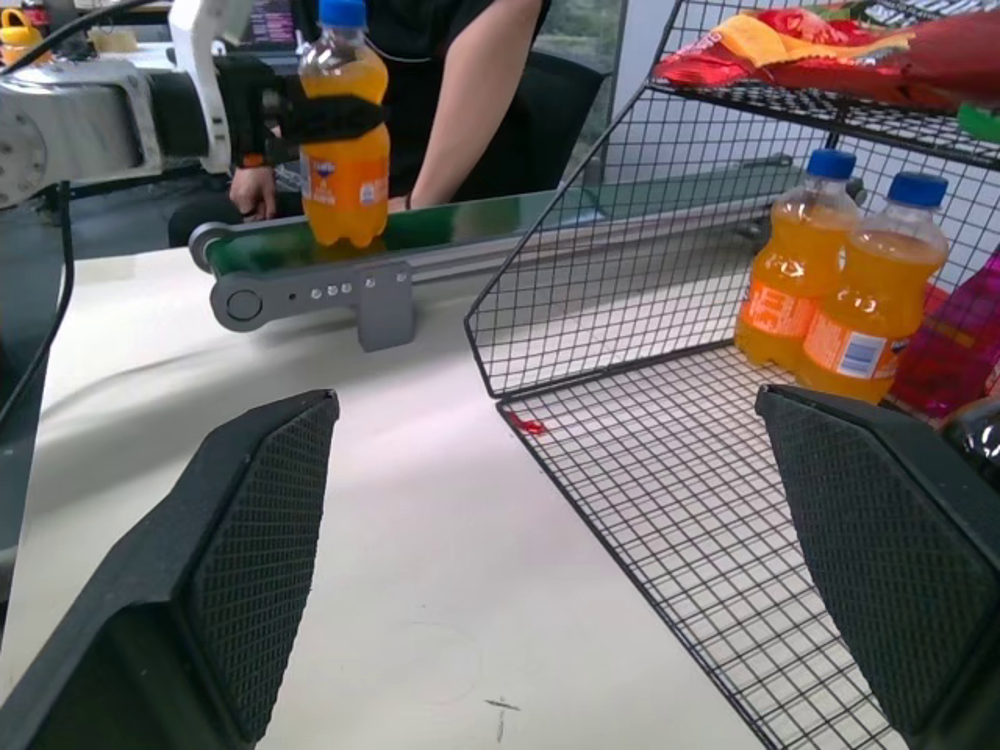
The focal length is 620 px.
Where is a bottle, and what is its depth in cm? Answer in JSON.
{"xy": [863, 327], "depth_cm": 39.4}
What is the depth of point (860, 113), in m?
0.259
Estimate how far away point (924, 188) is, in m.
0.362
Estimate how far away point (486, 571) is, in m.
0.305
